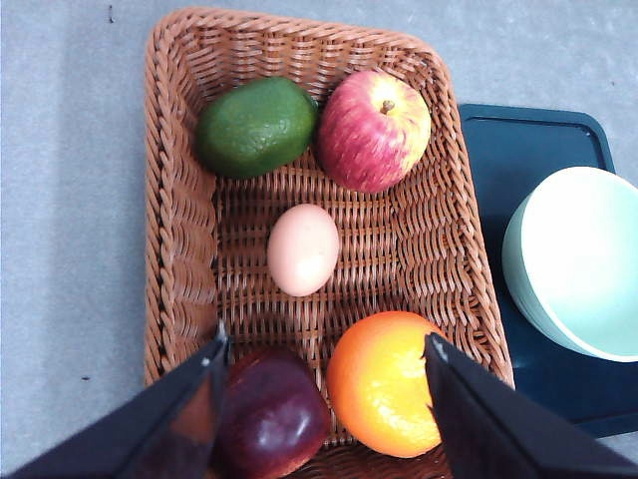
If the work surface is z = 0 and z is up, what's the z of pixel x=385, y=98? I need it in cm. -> 7.7 cm
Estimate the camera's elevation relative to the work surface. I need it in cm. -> 30.0 cm
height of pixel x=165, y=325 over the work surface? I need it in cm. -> 6.4 cm
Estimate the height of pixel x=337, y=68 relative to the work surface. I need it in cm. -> 4.1 cm
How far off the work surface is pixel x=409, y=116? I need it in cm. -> 8.0 cm
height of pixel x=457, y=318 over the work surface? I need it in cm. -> 4.4 cm
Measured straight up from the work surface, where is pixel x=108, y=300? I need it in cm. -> 0.0 cm
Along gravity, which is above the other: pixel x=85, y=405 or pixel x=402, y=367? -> Pixel x=402, y=367
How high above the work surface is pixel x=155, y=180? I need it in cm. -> 6.4 cm
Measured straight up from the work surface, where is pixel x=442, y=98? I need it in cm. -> 6.3 cm
